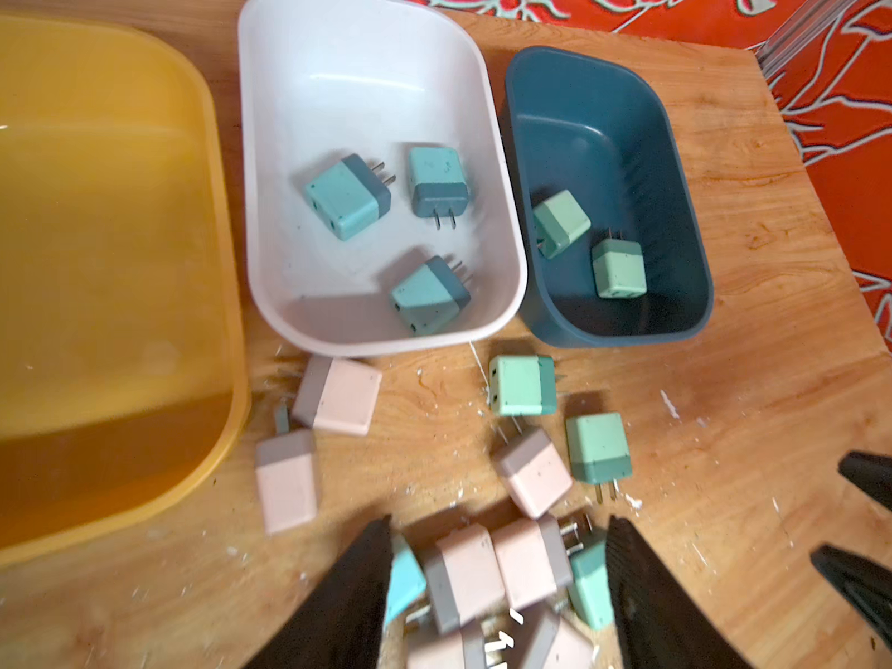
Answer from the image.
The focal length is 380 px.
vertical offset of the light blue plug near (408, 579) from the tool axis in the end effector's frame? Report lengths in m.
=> 0.123 metres down
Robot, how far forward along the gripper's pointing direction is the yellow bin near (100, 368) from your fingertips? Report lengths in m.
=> about 0.120 metres
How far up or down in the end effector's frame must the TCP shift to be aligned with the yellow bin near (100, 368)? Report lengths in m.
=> 0.031 metres down
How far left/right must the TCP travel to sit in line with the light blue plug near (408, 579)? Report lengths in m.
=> 0.047 metres left
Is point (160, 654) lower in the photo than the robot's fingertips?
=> yes
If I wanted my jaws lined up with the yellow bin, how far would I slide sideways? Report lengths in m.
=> 0.228 metres left
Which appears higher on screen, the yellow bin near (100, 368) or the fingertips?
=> the yellow bin near (100, 368)
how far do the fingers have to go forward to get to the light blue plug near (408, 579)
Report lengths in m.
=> about 0.062 metres
